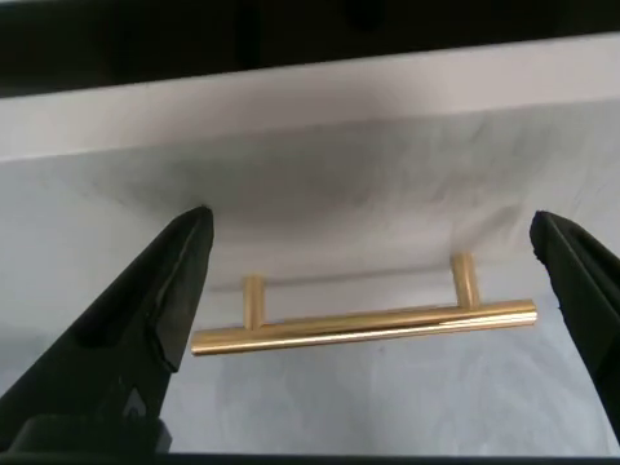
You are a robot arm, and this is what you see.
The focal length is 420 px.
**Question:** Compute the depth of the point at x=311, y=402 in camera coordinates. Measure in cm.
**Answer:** Around 61.0 centimeters.

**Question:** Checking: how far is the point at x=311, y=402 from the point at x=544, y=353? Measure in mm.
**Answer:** Around 339 millimeters.

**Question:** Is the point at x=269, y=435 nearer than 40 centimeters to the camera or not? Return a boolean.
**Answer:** False

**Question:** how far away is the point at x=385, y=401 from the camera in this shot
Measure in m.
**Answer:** Around 0.591 meters.

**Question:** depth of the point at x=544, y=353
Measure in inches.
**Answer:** Around 22.4 inches.

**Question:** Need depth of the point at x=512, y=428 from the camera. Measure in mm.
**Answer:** Around 550 millimeters.

